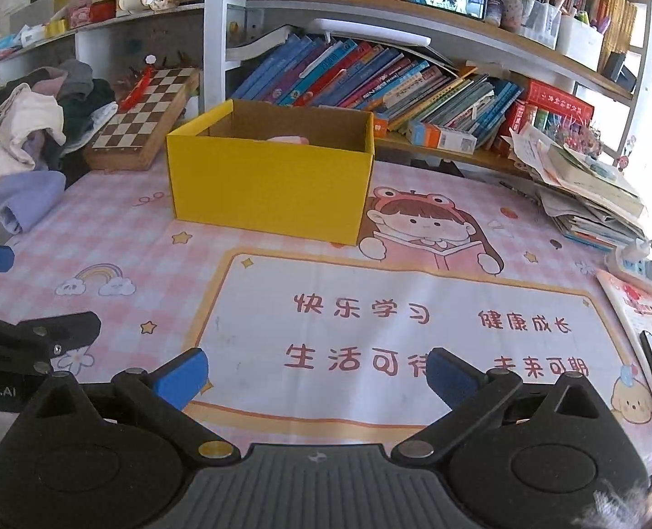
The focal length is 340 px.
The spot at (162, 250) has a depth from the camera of 36.1 cm.
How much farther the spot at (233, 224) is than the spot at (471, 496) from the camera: 36.4 cm.
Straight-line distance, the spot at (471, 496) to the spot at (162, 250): 38.8 cm.
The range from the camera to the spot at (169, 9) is 50.1 cm.
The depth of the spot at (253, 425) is 22.2 cm.
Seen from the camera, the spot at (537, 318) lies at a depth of 34.0 cm.
